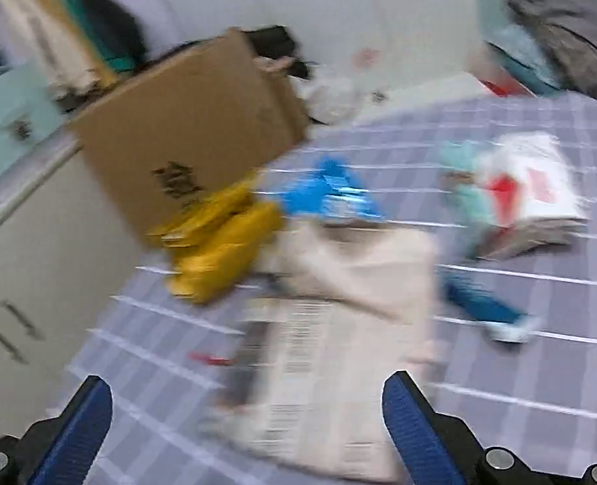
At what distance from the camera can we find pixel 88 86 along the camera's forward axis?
1.024 metres

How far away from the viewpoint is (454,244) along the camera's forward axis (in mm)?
238

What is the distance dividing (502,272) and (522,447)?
0.102 metres

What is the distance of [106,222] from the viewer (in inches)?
40.14

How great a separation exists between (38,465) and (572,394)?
19.0 cm

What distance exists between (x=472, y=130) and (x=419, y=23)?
3.979ft

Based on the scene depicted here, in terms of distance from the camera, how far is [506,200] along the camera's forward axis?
0.713 ft

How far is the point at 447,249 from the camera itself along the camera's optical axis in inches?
9.32

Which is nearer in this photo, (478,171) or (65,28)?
(478,171)

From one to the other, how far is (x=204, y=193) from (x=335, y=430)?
2.984 feet

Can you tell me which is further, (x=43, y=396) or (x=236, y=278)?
(x=43, y=396)

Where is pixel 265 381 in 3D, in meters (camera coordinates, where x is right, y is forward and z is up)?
(-0.015, 0.188, -0.067)

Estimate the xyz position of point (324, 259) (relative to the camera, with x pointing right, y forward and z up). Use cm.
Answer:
(1.3, 21.1, -0.9)

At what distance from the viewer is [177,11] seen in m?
1.320

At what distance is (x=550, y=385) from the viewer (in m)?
0.145

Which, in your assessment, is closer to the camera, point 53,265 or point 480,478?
point 480,478

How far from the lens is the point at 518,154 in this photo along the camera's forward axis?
24.0 cm

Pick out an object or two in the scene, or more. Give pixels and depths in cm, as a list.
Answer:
- yellow wrapper (219,248): 26.4 cm
- packet (534,182): 21.0 cm
- newspaper (337,352): 18.2 cm
